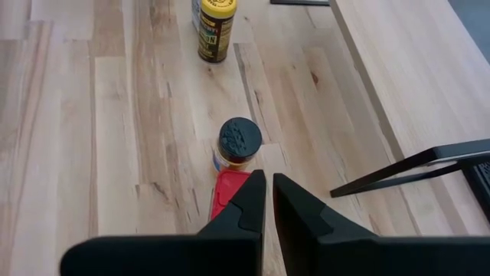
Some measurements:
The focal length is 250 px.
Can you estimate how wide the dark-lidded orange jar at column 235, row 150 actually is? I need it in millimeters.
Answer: about 41 millimeters
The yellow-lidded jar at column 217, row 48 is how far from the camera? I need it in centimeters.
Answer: about 38.7 centimeters
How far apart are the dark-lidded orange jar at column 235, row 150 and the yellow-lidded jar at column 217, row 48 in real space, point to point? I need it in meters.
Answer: about 0.208 meters
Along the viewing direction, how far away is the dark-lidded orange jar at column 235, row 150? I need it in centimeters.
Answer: about 25.0 centimeters
